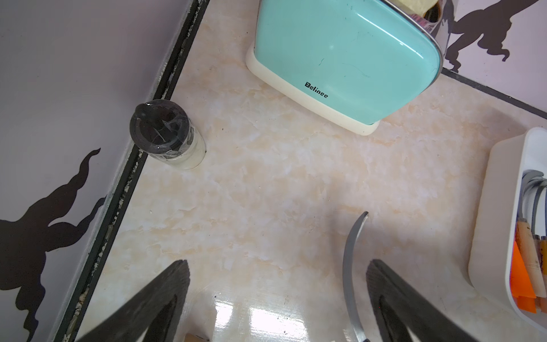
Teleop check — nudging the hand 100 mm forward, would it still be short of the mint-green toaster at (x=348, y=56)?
Yes.

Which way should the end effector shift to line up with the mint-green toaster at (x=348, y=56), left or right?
Right.

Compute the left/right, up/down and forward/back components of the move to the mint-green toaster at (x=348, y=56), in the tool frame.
Right by 93 mm; up by 92 mm; forward by 212 mm.

